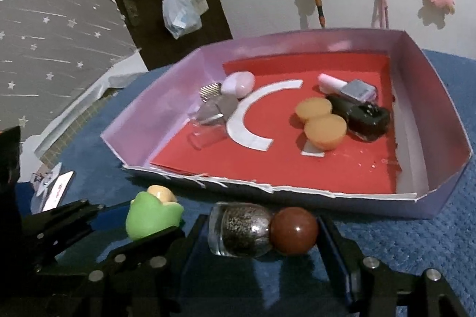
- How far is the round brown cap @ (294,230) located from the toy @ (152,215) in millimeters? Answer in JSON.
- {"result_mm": 93}
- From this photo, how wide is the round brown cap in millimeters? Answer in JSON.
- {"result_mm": 25}
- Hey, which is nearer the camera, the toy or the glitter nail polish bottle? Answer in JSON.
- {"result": "glitter nail polish bottle"}
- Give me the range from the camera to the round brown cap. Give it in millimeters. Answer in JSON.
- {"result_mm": 104}
